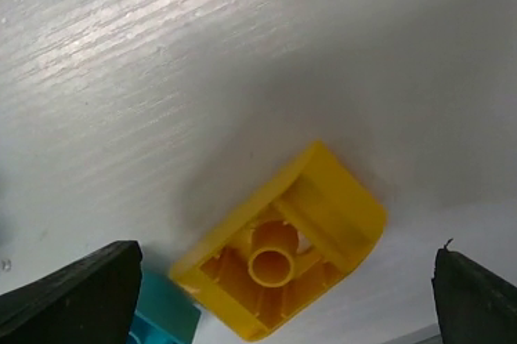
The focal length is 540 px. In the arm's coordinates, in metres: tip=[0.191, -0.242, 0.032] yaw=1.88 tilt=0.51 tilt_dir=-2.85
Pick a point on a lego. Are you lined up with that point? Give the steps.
Lego: at (310, 227)
Where the gripper would land: (283, 254)
Error right in the image ~ 0.008 m
Error up in the image ~ 0.008 m
Image right, in the arm's axes = (cos(yaw), sin(yaw)) = (cos(1.88), sin(1.88)) = (-0.304, 0.953)
Image up, in the arm's axes = (-sin(yaw), cos(yaw)) = (-0.953, -0.304)
Move = error right * image right + error up * image up = 0.008 * (-0.304, 0.953) + 0.008 * (-0.953, -0.304) = (-0.010, 0.005) m
Target = tip + move = (0.191, -0.242) + (-0.010, 0.005) = (0.181, -0.237) m
Length of the move = sqrt((-0.010)**2 + 0.005**2) = 0.011 m
Lined up (within 0.02 m)? 0.011 < 0.02, so yes
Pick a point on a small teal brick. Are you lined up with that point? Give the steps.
Small teal brick: at (165, 318)
Where the gripper would land: (283, 254)
Error right in the image ~ -0.036 m
Error up in the image ~ -0.025 m
Image right, in the arm's axes = (cos(yaw), sin(yaw)) = (cos(1.88), sin(1.88)) = (-0.304, 0.953)
Image up, in the arm's axes = (-sin(yaw), cos(yaw)) = (-0.953, -0.304)
Move = error right * image right + error up * image up = -0.036 * (-0.304, 0.953) + (-0.025) * (-0.953, -0.304) = (0.035, -0.027) m
Target = tip + move = (0.191, -0.242) + (0.035, -0.027) = (0.226, -0.269) m
Length of the move = sqrt(0.035**2 + (-0.027)**2) = 0.044 m
Lined up (within 0.02 m)? 0.044 >= 0.02, so no
